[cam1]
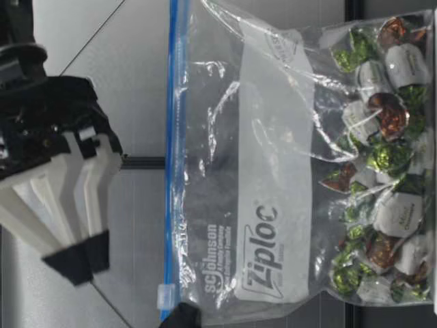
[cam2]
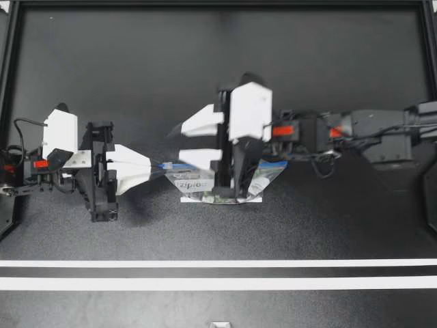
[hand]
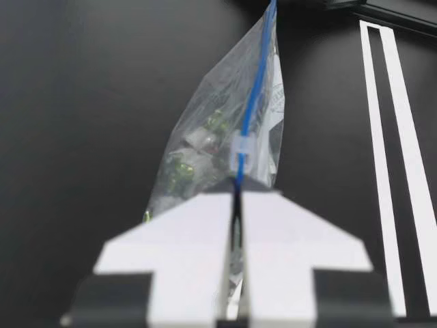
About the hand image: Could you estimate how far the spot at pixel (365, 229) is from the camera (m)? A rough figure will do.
Around 0.32 metres.
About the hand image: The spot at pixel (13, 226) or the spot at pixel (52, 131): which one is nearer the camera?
The spot at pixel (13, 226).
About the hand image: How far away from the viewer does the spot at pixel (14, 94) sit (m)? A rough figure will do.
Around 0.35 metres.
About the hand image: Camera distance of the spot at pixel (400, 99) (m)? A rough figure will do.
Around 0.45 metres.
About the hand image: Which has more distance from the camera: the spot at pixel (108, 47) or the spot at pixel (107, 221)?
The spot at pixel (108, 47).
